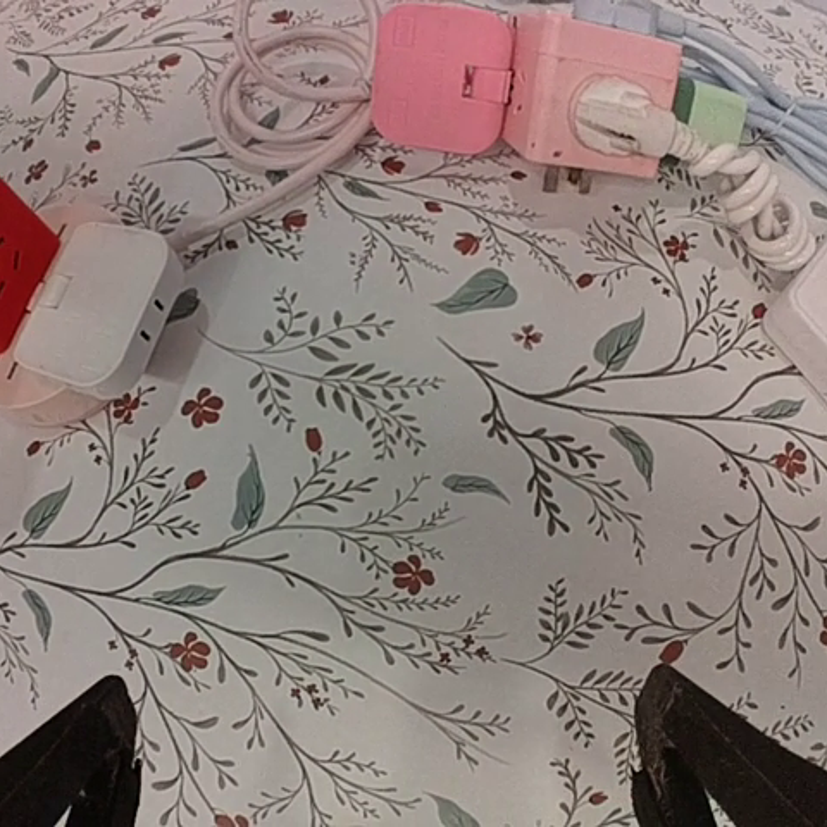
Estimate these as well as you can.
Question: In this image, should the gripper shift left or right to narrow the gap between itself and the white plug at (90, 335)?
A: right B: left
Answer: B

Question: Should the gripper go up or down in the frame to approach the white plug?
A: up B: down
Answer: A

